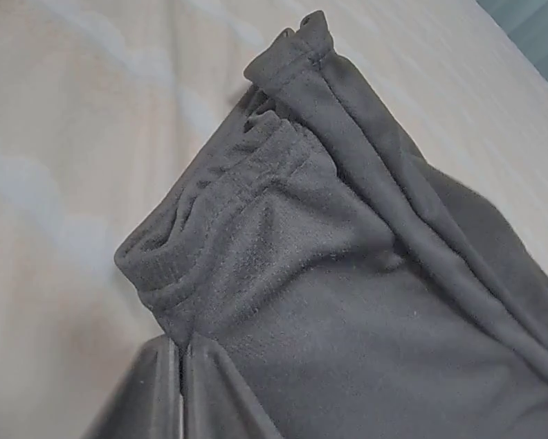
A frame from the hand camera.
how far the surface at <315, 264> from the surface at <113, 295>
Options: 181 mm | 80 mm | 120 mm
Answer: 80 mm
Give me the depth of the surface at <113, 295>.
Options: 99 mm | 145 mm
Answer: 99 mm
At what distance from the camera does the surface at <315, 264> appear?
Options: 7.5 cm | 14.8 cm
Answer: 14.8 cm
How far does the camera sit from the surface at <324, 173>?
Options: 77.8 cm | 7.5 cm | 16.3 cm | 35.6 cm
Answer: 16.3 cm
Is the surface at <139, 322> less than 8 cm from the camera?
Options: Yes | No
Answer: No
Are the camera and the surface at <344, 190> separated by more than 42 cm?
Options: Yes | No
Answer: No
